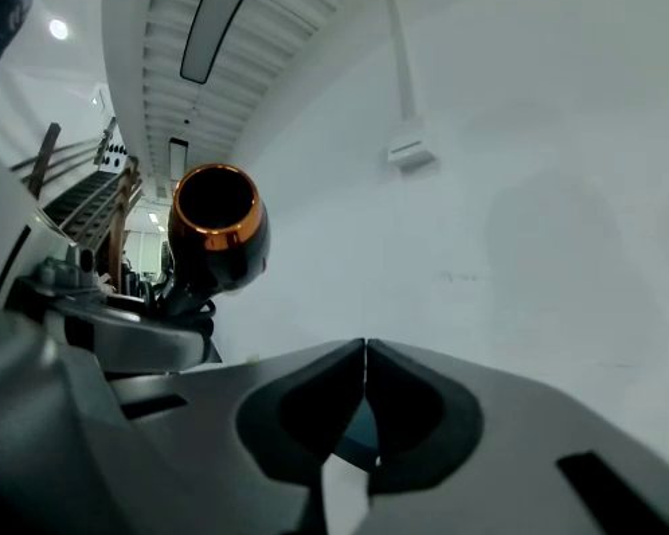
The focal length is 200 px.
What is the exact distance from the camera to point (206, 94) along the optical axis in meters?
1.323

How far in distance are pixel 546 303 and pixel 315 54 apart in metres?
1.346

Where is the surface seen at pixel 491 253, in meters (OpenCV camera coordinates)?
(0.242, -0.016, 0.259)

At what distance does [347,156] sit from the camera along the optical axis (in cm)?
50.9

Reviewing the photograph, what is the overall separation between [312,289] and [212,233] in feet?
1.691

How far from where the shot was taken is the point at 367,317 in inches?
17.98

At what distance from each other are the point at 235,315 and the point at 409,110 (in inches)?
56.41

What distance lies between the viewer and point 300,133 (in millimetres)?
733

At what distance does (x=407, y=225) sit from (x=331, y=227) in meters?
0.240

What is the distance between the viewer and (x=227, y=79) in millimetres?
1189

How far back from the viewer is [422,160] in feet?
1.070

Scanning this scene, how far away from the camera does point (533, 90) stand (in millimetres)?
157

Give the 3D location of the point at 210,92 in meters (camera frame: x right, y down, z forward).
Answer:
(-1.178, -1.477, 1.299)

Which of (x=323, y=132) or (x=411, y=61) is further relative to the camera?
(x=323, y=132)

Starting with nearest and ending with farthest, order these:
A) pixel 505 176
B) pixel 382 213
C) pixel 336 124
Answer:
pixel 505 176 < pixel 382 213 < pixel 336 124

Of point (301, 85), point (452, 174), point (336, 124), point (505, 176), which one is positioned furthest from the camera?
point (301, 85)

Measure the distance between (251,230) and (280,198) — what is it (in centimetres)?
77.2

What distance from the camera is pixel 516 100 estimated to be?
0.185 metres

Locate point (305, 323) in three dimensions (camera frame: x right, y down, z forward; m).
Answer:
(-0.093, 0.177, 0.649)

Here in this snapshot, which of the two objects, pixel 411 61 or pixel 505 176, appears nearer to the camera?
pixel 505 176

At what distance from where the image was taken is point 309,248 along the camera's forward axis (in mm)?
637

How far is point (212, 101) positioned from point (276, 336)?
6.857 ft

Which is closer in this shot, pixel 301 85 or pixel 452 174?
pixel 452 174
